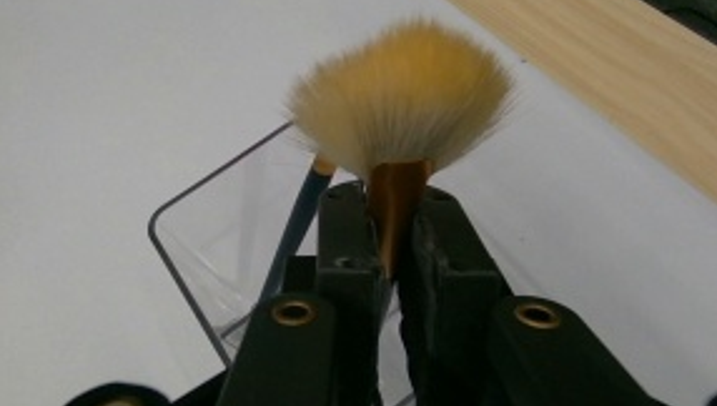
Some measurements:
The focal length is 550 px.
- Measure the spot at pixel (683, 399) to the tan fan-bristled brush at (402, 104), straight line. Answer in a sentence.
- Between the spot at pixel (683, 399) and the tan fan-bristled brush at (402, 104), the distance is 0.199 meters.
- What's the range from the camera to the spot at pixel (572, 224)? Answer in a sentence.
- The spot at pixel (572, 224) sits 0.257 meters from the camera.
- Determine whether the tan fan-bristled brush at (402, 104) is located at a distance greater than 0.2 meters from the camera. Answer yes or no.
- no
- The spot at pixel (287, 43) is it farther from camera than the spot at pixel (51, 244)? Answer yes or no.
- yes
